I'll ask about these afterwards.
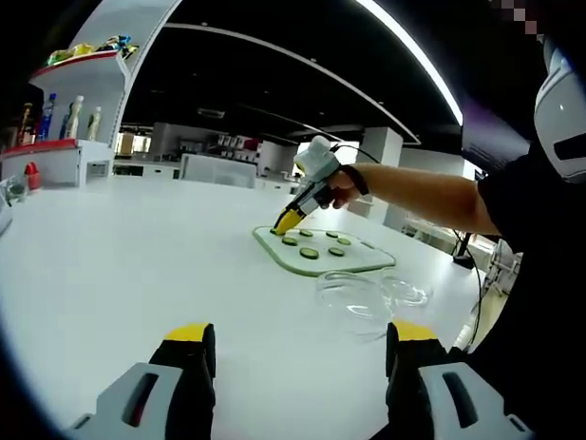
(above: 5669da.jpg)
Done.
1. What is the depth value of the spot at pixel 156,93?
The spot at pixel 156,93 appears at a camera distance of 135.5 inches.
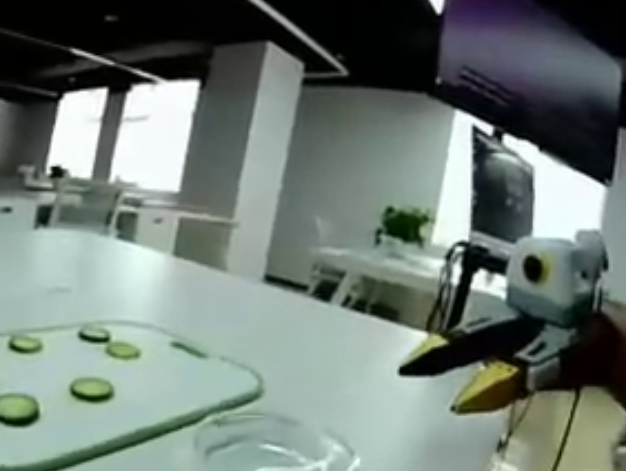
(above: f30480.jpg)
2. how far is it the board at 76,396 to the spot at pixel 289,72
A straight line from the board at 76,396 to the spot at pixel 289,72 would be 200.6 inches long.
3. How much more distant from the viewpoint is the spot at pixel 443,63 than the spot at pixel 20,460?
In this image, the spot at pixel 443,63 is behind the spot at pixel 20,460 by roughly 25.9 inches.
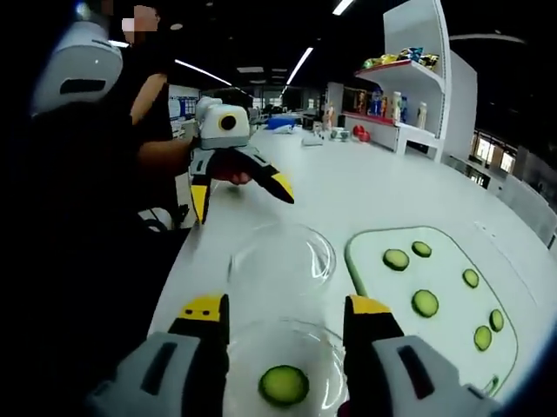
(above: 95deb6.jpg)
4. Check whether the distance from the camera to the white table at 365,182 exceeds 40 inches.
Nope
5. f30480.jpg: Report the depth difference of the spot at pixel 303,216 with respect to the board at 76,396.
With the board at 76,396 set to zero depth, the spot at pixel 303,216 sits at 210.8 inches.
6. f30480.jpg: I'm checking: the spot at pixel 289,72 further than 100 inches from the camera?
Yep
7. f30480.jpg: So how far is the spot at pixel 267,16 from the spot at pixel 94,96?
The Euclidean distance from the spot at pixel 267,16 to the spot at pixel 94,96 measures 115.8 inches.
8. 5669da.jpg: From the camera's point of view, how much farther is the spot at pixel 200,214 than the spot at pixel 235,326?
Seen from the camera, the spot at pixel 200,214 lies further off than the spot at pixel 235,326 by about 11.5 inches.
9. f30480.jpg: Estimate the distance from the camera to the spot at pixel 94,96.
The spot at pixel 94,96 appears at a camera distance of 223.4 inches.
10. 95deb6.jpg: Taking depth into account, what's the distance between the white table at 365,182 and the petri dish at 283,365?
The actual distance between the white table at 365,182 and the petri dish at 283,365 is close to 15.7 inches.
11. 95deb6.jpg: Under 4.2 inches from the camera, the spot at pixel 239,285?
Nope
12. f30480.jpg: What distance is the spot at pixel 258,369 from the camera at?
Along the camera's viewing axis, the spot at pixel 258,369 is 17.8 inches out.
